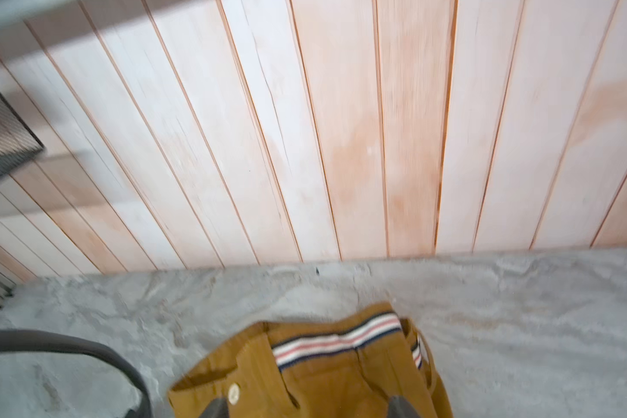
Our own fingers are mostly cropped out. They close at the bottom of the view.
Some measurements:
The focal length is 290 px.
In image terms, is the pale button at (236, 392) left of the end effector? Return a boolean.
true
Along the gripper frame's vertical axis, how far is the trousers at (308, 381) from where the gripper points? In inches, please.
The up/down move of the end effector in its own frame that lines it up with the trousers at (308, 381) is 4 inches down.
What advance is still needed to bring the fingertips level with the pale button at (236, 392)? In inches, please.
To be level with the pale button at (236, 392), the gripper must still advance 4 inches.
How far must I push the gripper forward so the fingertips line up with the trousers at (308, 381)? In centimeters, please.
For the fingertips to be even with the trousers at (308, 381), the arm must advance 9 centimeters.
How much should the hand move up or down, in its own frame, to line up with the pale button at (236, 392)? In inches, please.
For the arm to point straight at the pale button at (236, 392), its up/down shift in the gripper's own frame is 5 inches down.
